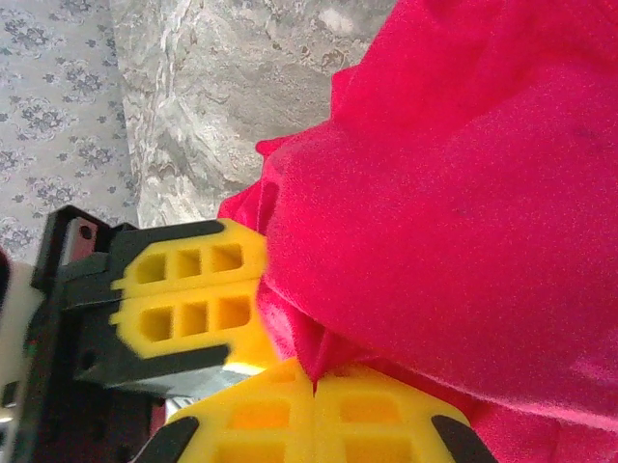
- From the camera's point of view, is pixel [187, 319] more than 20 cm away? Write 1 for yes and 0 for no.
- 0
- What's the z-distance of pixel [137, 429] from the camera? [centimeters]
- 13.1 cm
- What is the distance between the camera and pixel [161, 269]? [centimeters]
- 12.8 cm
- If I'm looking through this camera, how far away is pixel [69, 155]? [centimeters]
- 58.7 cm
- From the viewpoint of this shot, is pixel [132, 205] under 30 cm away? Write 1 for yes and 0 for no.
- 0
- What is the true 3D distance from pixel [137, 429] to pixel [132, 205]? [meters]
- 0.600 m
